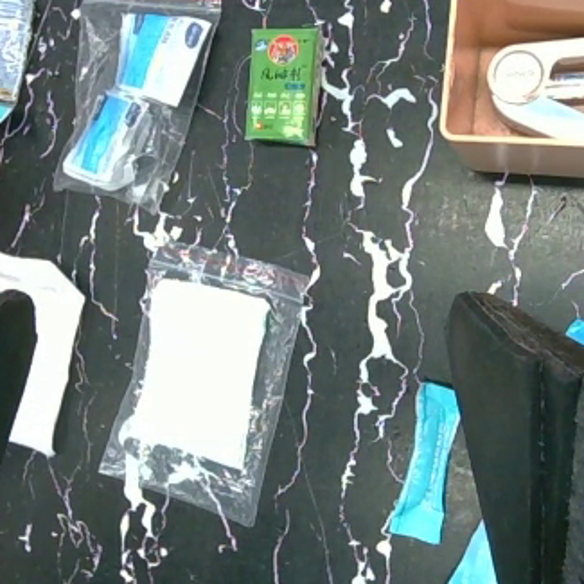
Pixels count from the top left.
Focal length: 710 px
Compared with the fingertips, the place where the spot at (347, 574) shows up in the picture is lower.
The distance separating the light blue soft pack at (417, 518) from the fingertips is 234 millimeters.
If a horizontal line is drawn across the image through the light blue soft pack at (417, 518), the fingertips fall above it.
